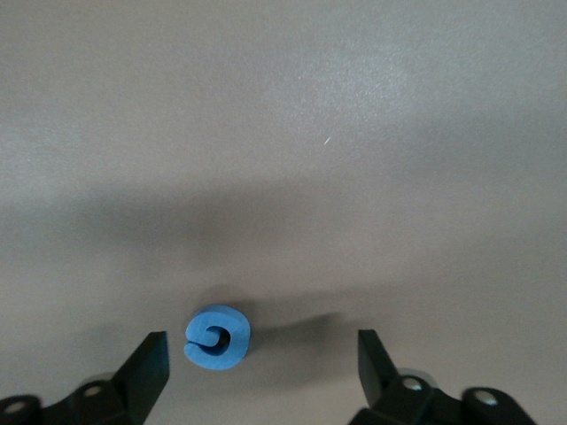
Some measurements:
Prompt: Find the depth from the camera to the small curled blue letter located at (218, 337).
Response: About 16.6 cm

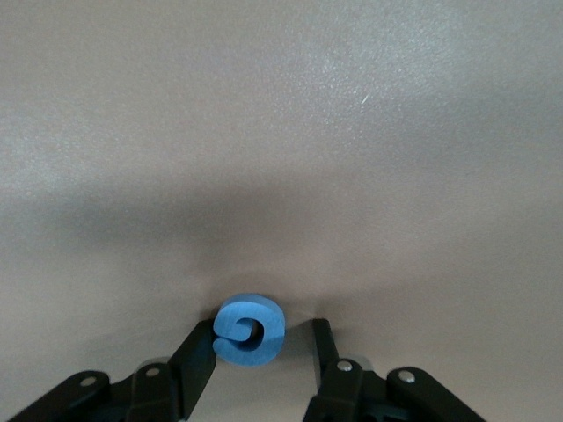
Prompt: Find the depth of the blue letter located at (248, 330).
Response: About 14.6 cm

